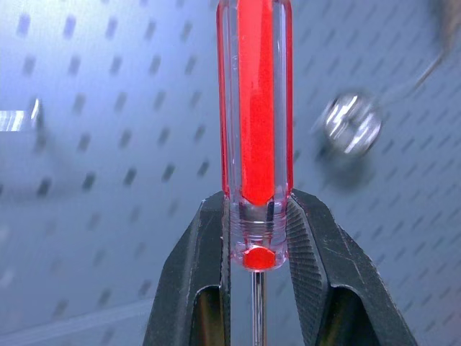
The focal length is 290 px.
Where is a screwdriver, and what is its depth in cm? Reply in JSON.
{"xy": [255, 34], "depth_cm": 8.3}
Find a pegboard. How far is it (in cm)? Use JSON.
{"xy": [101, 194], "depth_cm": 18.8}
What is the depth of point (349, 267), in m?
0.062
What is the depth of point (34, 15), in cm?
17.4
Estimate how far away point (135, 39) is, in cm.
19.3
